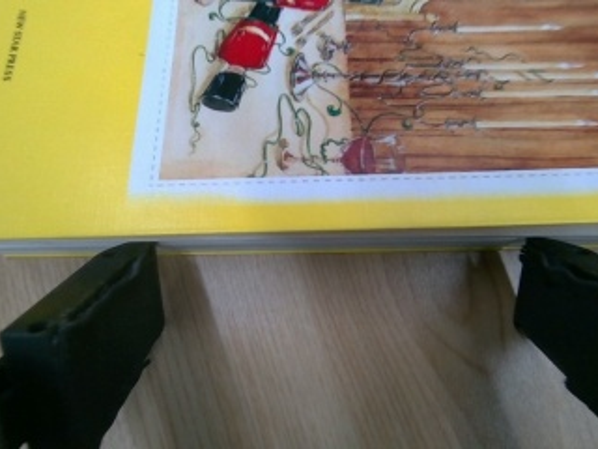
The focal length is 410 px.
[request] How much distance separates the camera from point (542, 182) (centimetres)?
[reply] 10.0 cm
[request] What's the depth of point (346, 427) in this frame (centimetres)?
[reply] 11.3 cm
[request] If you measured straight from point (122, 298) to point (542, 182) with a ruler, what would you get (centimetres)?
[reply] 9.9 cm
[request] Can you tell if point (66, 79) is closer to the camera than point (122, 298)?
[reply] No
